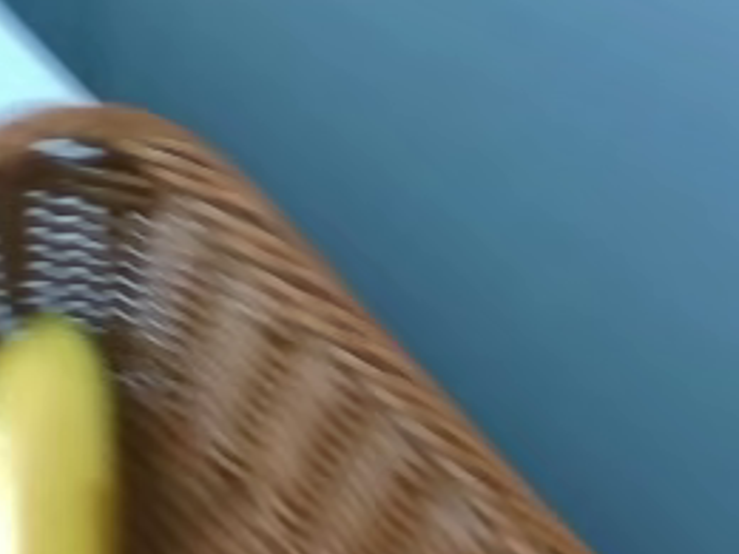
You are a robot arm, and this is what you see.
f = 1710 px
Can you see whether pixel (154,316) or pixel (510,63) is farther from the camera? Pixel (510,63)
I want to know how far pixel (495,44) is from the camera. 55.8 centimetres
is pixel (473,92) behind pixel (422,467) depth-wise Yes
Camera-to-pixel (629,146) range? 52.9 centimetres
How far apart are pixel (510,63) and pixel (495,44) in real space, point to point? 0.8 centimetres
